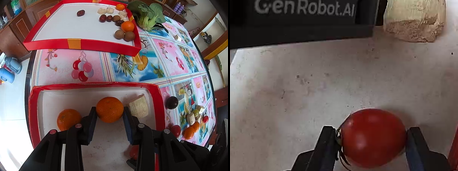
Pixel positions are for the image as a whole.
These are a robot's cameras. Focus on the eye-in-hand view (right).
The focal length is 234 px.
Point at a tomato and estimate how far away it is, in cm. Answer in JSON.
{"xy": [372, 138], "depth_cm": 10.6}
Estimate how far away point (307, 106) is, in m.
0.153
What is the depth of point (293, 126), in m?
0.151
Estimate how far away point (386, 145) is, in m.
0.107
